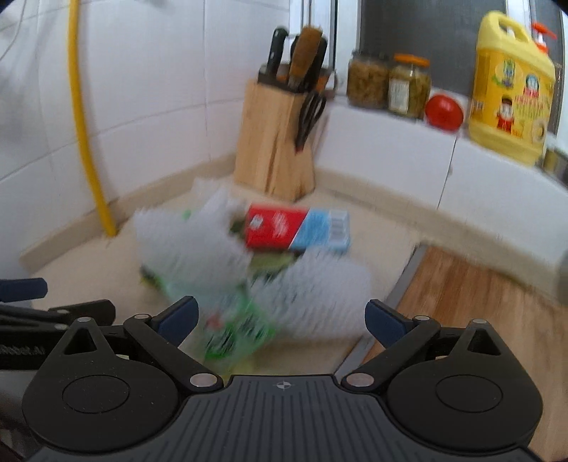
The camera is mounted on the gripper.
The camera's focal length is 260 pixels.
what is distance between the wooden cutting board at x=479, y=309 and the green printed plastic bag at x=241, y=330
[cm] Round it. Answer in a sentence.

As the crow flies, the wooden cutting board at x=479, y=309 to the green printed plastic bag at x=241, y=330 is 26cm.

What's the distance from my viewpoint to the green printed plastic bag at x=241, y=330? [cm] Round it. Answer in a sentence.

Along the camera's viewing axis, the green printed plastic bag at x=241, y=330 is 21cm out.

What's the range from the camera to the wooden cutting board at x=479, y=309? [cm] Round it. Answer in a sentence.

The estimated depth of the wooden cutting board at x=479, y=309 from the camera is 24cm.

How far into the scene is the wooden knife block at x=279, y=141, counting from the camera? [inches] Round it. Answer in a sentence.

Measured from the camera, the wooden knife block at x=279, y=141 is 17in away.

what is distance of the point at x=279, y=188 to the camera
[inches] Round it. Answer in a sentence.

In this image, the depth of the point at x=279, y=188 is roughly 18in.

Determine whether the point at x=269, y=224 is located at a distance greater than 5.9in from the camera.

Yes.

